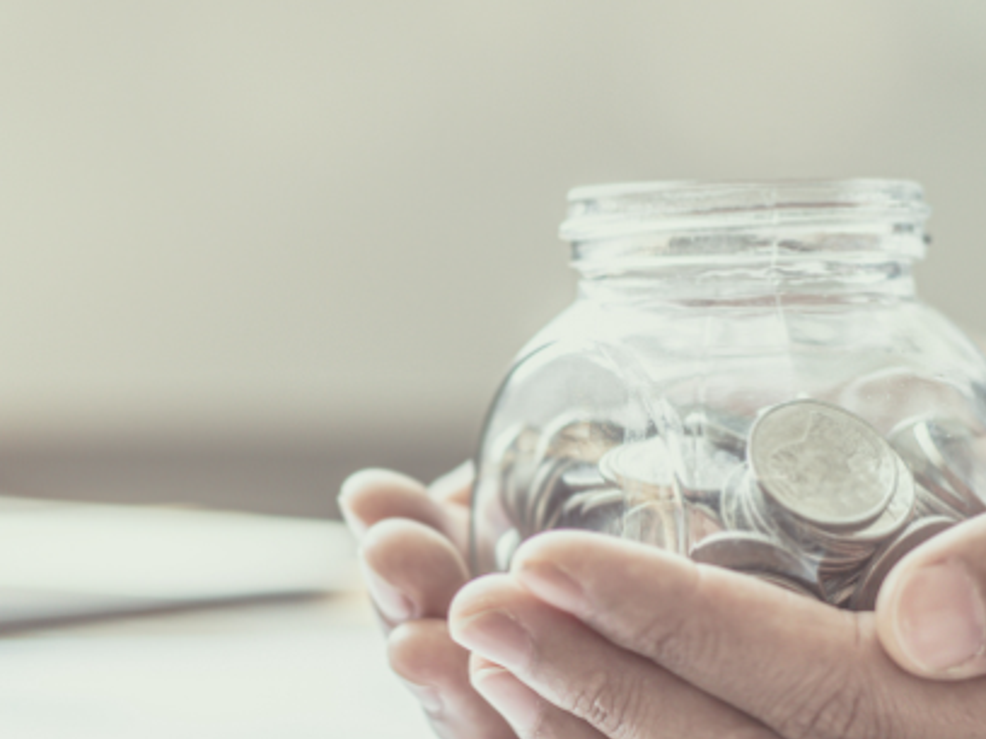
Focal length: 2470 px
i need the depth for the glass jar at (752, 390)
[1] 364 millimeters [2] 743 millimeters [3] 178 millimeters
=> [1] 364 millimeters
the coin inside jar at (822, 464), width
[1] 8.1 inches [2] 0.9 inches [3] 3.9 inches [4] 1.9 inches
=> [2] 0.9 inches
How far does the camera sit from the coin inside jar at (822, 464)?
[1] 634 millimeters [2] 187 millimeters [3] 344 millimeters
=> [3] 344 millimeters
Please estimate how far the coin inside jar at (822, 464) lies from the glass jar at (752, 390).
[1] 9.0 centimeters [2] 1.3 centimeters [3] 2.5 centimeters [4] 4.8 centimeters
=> [3] 2.5 centimeters
